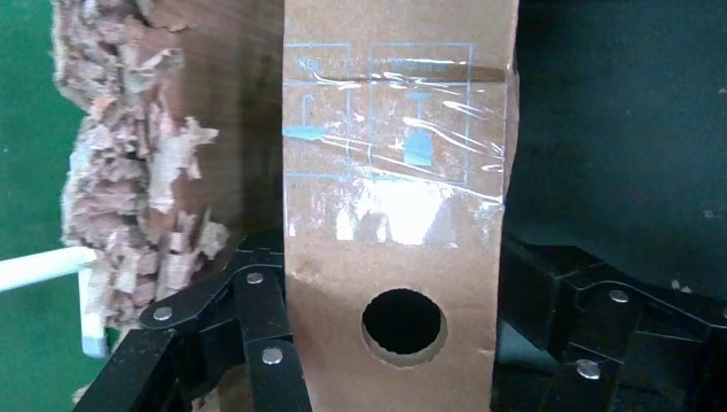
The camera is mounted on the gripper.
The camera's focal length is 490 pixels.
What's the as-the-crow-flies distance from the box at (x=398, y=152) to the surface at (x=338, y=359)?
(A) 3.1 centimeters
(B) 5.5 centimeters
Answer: (B) 5.5 centimeters
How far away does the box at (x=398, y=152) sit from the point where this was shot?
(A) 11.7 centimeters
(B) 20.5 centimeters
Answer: (A) 11.7 centimeters
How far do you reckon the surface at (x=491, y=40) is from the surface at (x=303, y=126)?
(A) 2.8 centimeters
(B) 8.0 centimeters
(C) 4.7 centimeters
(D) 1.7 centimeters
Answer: (C) 4.7 centimeters
